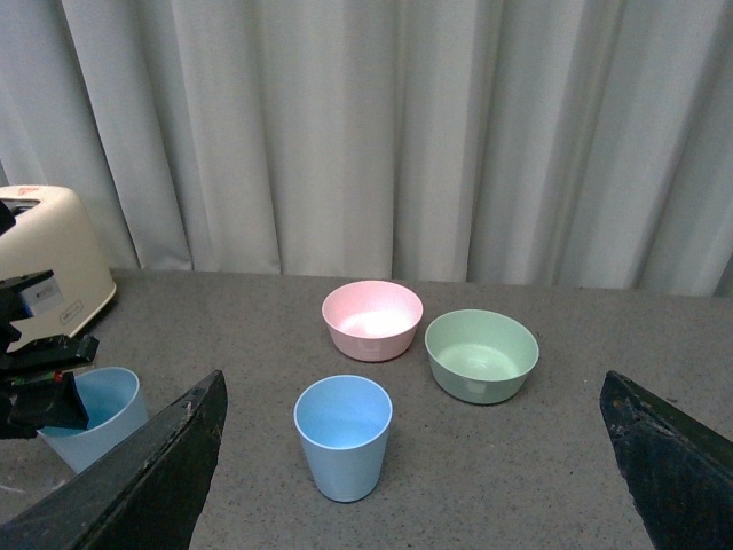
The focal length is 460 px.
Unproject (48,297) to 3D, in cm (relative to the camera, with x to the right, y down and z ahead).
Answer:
(-25.1, 1.3, 35.6)

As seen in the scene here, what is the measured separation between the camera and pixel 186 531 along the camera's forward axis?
0.271 ft

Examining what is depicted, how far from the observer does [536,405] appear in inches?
18.69

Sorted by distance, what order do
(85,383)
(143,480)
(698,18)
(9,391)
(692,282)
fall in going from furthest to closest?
(692,282), (698,18), (85,383), (9,391), (143,480)

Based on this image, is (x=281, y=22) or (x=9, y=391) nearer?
(x=9, y=391)

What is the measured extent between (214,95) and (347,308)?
1.020ft

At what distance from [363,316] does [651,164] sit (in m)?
0.426

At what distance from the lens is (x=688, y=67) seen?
524mm

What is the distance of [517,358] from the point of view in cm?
50.8

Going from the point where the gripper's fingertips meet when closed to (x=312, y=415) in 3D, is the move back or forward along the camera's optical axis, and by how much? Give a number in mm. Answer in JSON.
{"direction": "forward", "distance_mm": 288}

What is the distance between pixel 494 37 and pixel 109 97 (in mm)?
476

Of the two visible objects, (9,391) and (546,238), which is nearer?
(9,391)

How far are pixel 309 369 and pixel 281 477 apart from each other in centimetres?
14.2

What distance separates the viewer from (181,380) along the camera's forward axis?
508 mm

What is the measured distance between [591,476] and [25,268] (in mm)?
610

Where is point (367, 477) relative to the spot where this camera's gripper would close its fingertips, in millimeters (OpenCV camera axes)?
(-8, 134, 261)

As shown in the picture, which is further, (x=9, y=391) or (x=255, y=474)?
(x=255, y=474)

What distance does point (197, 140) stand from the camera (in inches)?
22.99

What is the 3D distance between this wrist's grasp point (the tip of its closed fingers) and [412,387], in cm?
41.0

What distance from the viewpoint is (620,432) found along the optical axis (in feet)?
0.303

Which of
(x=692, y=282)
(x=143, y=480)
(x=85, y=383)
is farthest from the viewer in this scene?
(x=692, y=282)

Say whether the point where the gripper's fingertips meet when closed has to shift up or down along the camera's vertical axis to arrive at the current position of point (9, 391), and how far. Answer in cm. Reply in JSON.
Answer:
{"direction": "down", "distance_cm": 5.3}

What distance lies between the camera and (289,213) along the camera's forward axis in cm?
66.0

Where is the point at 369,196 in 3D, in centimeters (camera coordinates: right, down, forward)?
(0.3, -11.4, 61.9)

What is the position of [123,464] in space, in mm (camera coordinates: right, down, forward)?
(-38, 29, 70)

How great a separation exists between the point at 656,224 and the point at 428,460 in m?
0.485

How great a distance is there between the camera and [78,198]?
1.864ft
